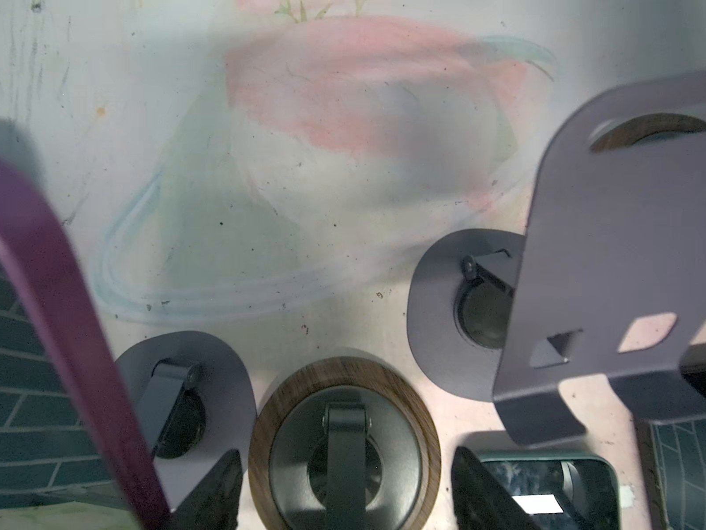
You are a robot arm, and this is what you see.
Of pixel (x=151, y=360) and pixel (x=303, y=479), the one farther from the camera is pixel (x=151, y=360).
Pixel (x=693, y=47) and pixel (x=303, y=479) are 0.290 meters apart.
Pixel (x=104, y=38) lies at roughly 0.178 meters from the camera.
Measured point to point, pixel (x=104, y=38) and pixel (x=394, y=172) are 0.182 meters apart.
